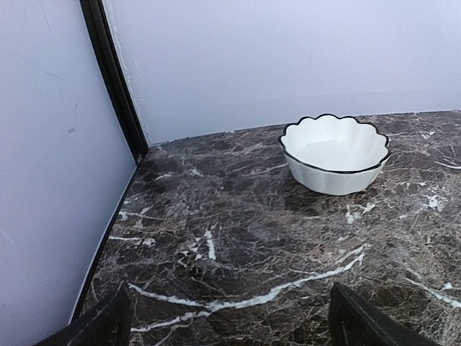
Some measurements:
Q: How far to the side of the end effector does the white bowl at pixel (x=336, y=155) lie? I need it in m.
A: 0.148 metres to the right
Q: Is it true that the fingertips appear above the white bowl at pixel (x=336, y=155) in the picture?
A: no
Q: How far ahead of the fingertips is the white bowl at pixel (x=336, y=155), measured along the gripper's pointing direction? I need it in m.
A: 0.233 metres
